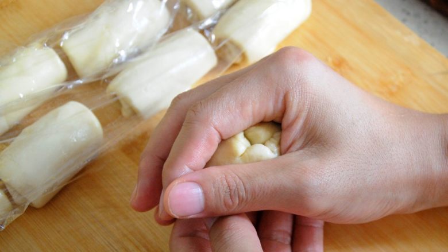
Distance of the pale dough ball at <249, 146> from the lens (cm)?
33.6 centimetres.
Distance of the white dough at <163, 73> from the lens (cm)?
39.4 centimetres.
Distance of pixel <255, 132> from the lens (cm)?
33.8 centimetres.
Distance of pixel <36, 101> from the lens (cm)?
38.0 centimetres.
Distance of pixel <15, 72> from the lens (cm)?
37.8 centimetres.
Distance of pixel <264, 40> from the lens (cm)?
40.8 centimetres.
